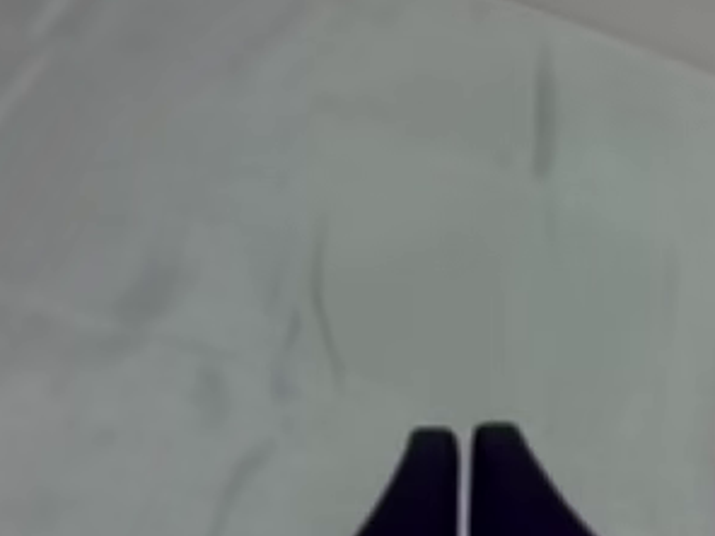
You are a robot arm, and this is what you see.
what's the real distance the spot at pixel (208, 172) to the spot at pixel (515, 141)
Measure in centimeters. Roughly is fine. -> About 18 centimeters apart.
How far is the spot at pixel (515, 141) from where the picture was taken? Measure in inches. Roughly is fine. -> I'd estimate 20 inches.
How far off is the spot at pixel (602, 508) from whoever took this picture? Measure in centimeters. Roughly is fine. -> Approximately 34 centimeters.
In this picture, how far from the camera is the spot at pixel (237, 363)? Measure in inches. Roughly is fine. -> The camera is 14 inches from the spot at pixel (237, 363).
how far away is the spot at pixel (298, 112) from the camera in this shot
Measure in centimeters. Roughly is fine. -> 49 centimeters from the camera.
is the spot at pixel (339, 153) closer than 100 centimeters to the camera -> Yes
